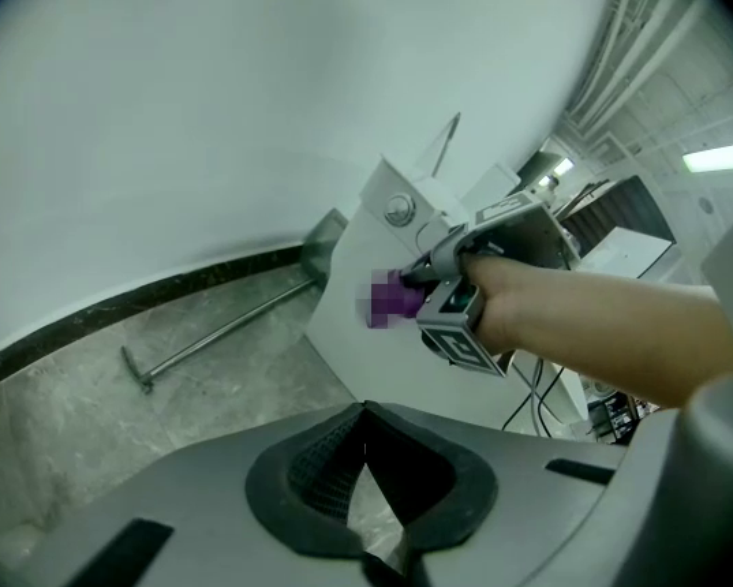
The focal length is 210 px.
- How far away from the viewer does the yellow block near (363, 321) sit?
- yellow block not visible
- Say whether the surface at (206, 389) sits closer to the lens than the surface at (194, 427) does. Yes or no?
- no
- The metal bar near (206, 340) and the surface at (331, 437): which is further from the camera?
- the metal bar near (206, 340)
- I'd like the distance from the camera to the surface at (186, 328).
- about 417 millimeters
